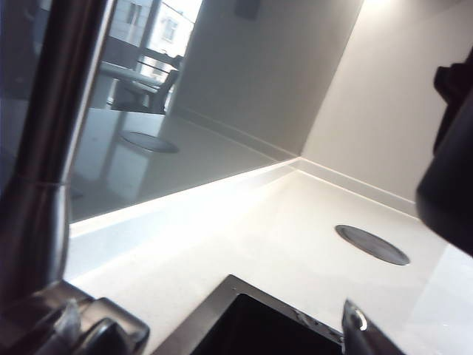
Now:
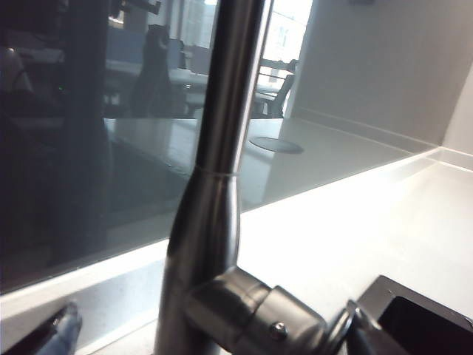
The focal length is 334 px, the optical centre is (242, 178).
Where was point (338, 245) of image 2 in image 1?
[196, 247]
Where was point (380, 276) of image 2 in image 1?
[229, 275]
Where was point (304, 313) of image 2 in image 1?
[127, 326]
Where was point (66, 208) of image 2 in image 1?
out of view
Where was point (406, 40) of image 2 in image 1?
[273, 61]
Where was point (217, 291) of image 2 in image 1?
[34, 308]
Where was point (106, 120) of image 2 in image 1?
out of view
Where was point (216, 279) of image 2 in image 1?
[34, 295]
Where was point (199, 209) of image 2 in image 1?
[17, 220]
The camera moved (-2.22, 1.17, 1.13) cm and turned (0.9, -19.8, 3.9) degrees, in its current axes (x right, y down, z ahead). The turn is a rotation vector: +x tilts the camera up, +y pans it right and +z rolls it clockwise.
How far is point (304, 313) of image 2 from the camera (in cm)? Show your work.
In image 1: (127, 326)
Lens distortion: small
Corrected for the turn = (127, 326) rotated by (-0.9, 19.8, -3.9) degrees = (256, 328)
Parallax in x = 256 - 304 = -48 px
Pixels from centre = 256 - 242 = 14 px
Depth = (focal length * move right - pixels from centre * move ahead) / parallax = (334 * (-2.22) - 14 * 1.13) / (-48) = (-741.48 - 15.82) / (-48) = -757.3 / (-48) = 15.8 cm
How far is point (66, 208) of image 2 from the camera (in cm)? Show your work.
In image 1: out of view, so can't triangulate
Estimated depth ~ 21.0 cm
